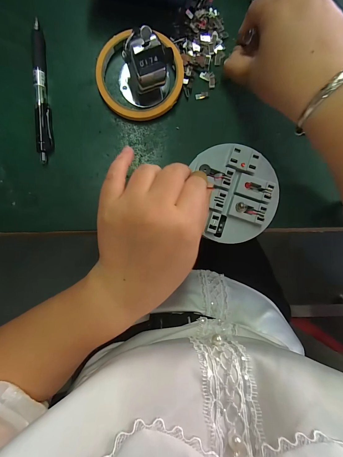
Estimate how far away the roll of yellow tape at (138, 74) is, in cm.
24.7
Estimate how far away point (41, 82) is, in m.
0.239
